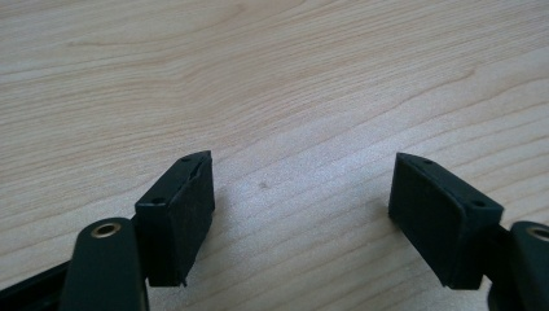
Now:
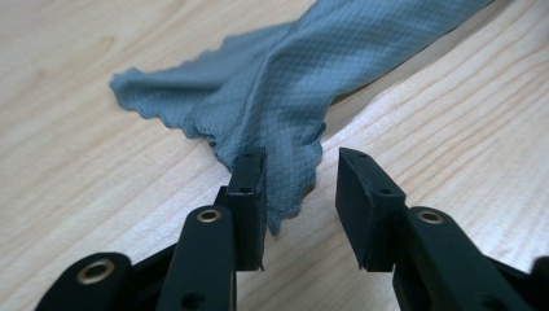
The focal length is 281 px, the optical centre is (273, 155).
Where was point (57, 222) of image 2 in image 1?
[266, 134]
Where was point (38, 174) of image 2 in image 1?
[243, 88]
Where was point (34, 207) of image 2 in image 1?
[242, 116]
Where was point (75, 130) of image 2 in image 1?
[278, 60]
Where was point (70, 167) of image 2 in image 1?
[276, 90]
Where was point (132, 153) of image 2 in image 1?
[338, 93]
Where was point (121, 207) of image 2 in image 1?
[331, 137]
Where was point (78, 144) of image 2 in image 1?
[282, 72]
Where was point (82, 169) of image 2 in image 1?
[288, 94]
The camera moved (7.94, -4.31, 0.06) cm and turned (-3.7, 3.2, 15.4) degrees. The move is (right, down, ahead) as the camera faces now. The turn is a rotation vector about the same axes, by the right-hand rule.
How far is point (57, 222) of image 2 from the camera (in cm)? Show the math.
Match in image 1: (266, 134)
Lens distortion: small
Without the rotation = (266, 134) rotated by (3.7, -3.2, -15.4) degrees = (243, 121)
Shift in x = 243 − 57 = 186 px
Pixels from centre = 243 − 273 = -30 px
Depth = (focal length × move right − pixels from centre × move ahead) / shift = (281 × 7.94 − (-30) × 0.06) / 186 = (2231.14 − (-1.8)) / 186 = 2232.94 / 186 = 12.0 cm
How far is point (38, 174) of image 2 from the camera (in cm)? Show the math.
Match in image 1: (243, 88)
Lens distortion: small
Without the rotation = (243, 88) rotated by (3.7, -3.2, -15.4) degrees = (207, 81)
Shift in x = 207 − 38 = 169 px
Pixels from centre = 207 − 273 = -66 px
Depth = (focal length × move right − pixels from centre × move ahead) / shift = (281 × 7.94 − (-66) × 0.06) / 169 = (2231.14 − (-3.96)) / 169 = 2235.1 / 169 = 13.2 cm
